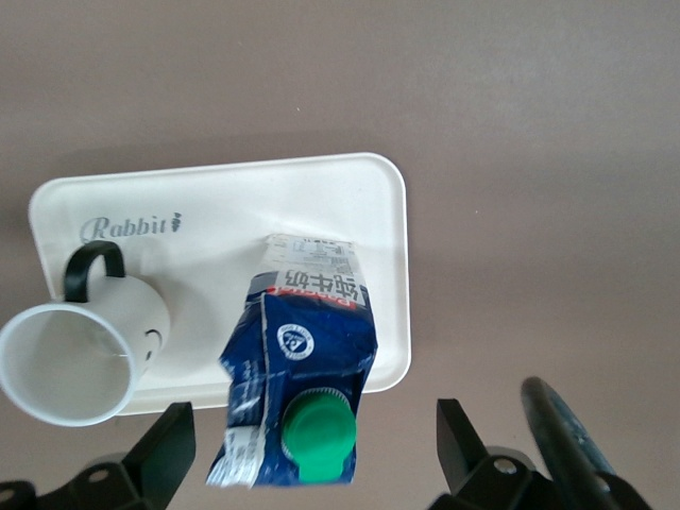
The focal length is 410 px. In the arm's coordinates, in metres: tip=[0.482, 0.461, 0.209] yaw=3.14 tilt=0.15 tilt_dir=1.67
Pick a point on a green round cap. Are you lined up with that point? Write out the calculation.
Green round cap: at (320, 422)
Where the gripper would land: (316, 389)
Error right in the picture ≈ 0.001 m
Error up in the picture ≈ -0.010 m
Picture right, in the arm's axes = (cos(yaw), sin(yaw)) = (cos(3.14), sin(3.14)) = (-1.000, 0.002)
Picture up, in the arm's axes = (-sin(yaw), cos(yaw)) = (-0.002, -1.000)
Move = error right × picture right + error up × picture up = 0.001 × (-1.000, 0.002) + (-0.010) × (-0.002, -1.000) = (-0.001, 0.010) m
Goal = tip + move = (0.482, 0.461) + (-0.001, 0.010) = (0.481, 0.471) m
Length of the move = √((-0.001)² + 0.010²) = 0.010 m
Lined up (within 0.02 m)? 0.010 < 0.02, so yes
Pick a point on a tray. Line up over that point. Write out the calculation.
Tray: at (189, 228)
Where the gripper would land: (316, 389)
Error right in the picture ≈ -0.113 m
Error up in the picture ≈ 0.034 m
Picture right, in the arm's axes = (cos(yaw), sin(yaw)) = (cos(3.14), sin(3.14)) = (-1.000, 0.002)
Picture up, in the arm's axes = (-sin(yaw), cos(yaw)) = (-0.002, -1.000)
Move = error right × picture right + error up × picture up = -0.113 × (-1.000, 0.002) + 0.034 × (-0.002, -1.000) = (0.113, -0.034) m
Goal = tip + move = (0.482, 0.461) + (0.113, -0.034) = (0.595, 0.427) m
Length of the move = √(0.113² + (-0.034)²) = 0.118 m
Lined up already (within 0.02 m)? 0.118 ≥ 0.02, so no
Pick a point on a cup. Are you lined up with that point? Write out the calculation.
Cup: at (77, 355)
Where the gripper would land: (316, 389)
Error right in the picture ≈ -0.205 m
Error up in the picture ≈ -0.063 m (measured parallel to the ground, though from here the point appears above the landing spot)
Picture right, in the arm's axes = (cos(yaw), sin(yaw)) = (cos(3.14), sin(3.14)) = (-1.000, 0.002)
Picture up, in the arm's axes = (-sin(yaw), cos(yaw)) = (-0.002, -1.000)
Move = error right × picture right + error up × picture up = -0.205 × (-1.000, 0.002) + (-0.063) × (-0.002, -1.000) = (0.205, 0.063) m
Goal = tip + move = (0.482, 0.461) + (0.205, 0.063) = (0.687, 0.524) m
Length of the move = √(0.205² + 0.063²) = 0.214 m
Lined up (within 0.02 m)? 0.214 ≥ 0.02, so no
